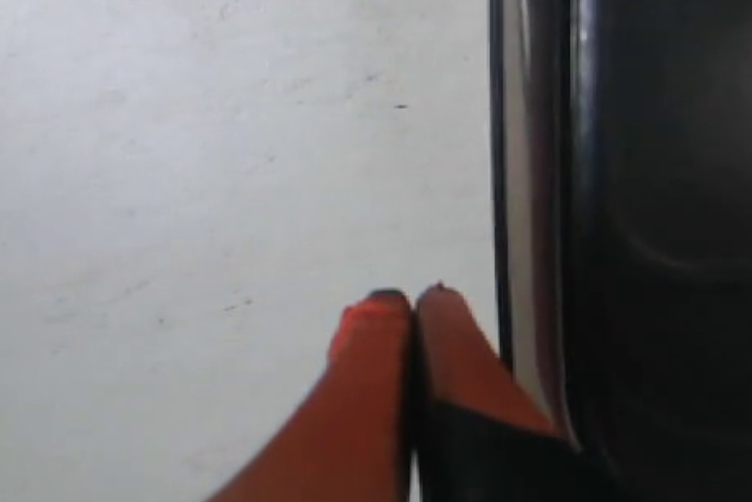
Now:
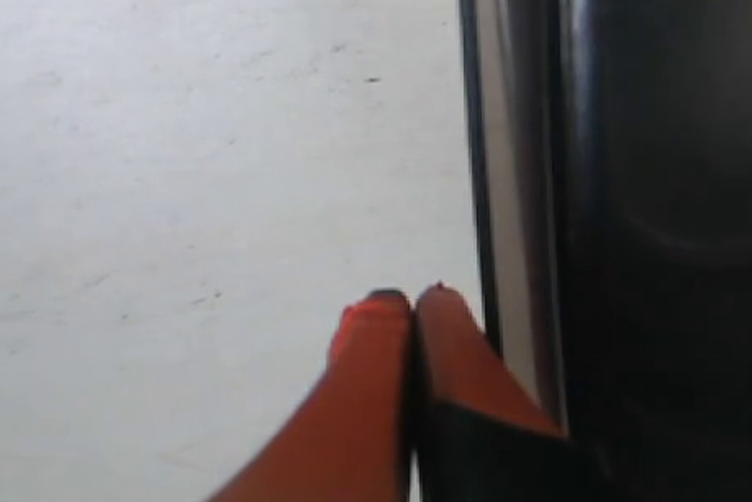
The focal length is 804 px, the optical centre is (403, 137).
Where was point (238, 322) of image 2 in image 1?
[266, 329]
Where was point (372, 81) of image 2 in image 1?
[401, 107]
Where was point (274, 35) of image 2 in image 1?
[316, 64]
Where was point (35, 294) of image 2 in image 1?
[80, 298]
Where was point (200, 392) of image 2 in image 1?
[227, 397]
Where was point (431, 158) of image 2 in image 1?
[451, 179]
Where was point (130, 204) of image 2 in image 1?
[175, 215]
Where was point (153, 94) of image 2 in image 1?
[204, 114]
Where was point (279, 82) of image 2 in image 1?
[317, 107]
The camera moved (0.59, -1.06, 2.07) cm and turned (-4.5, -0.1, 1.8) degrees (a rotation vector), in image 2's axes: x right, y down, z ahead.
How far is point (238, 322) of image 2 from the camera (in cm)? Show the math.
In image 1: (266, 329)
Lens distortion: small
Without the rotation = (266, 329) rotated by (4.5, 0.1, -1.8) degrees = (275, 267)
Shift in y = 267 − 322 = -55 px
Pixels from centre = 267 − 137 = 130 px
Depth = (focal length × move down − pixels from centre × move ahead) / shift = (804 × (-1.06) − 130 × 2.07) / (-55) = (-852.24 − 269.1) / (-55) = -1121.34 / (-55) = 20.4 cm
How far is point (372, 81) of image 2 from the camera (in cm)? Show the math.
In image 1: (401, 107)
Lens distortion: small
Without the rotation = (401, 107) rotated by (4.5, 0.1, -1.8) degrees = (400, 44)
Shift in y = 44 − 81 = -37 px
Pixels from centre = 44 − 137 = -93 px
Depth = (focal length × move down − pixels from centre × move ahead) / shift = (804 × (-1.06) − (-93) × 2.07) / (-37) = (-852.24 − (-192.51)) / (-37) = -659.73 / (-37) = 17.8 cm
